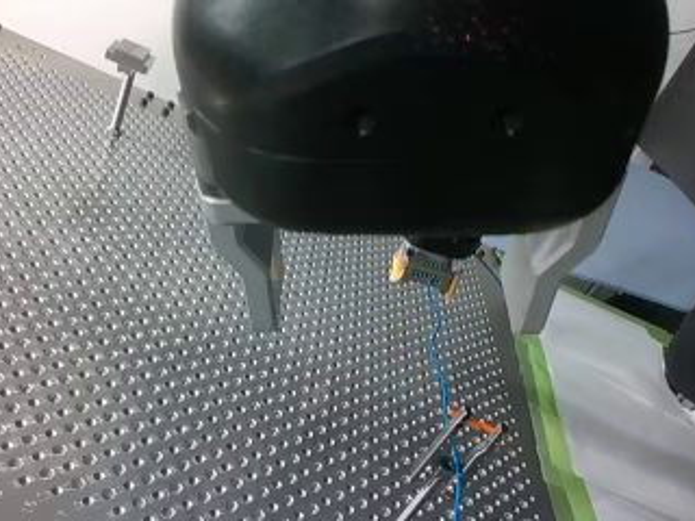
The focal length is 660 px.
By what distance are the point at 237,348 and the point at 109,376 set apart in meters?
0.122

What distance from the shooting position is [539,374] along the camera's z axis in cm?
78.7

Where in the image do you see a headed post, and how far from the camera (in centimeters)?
(129, 57), 71.8 centimeters

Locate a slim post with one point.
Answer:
[441,443]

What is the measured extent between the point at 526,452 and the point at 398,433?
0.150 metres

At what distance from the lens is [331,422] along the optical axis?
1.858 ft

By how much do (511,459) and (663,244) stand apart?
77.3cm

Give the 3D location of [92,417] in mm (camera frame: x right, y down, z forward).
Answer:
(-180, 111, 464)

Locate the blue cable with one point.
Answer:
[439, 363]

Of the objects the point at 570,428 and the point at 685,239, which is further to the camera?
the point at 685,239

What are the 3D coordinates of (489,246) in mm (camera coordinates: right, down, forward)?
(224, -22, 1041)

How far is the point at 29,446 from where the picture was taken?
1.398ft

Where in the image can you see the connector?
(424, 263)

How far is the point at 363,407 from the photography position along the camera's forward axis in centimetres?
60.1

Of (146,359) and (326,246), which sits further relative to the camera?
(326,246)

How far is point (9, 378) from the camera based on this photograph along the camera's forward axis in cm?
46.0

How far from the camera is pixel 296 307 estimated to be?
681 millimetres

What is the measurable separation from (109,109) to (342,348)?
45.2 centimetres

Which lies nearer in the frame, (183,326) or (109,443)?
(109,443)

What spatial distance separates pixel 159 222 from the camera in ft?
2.284

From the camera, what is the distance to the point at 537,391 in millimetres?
755
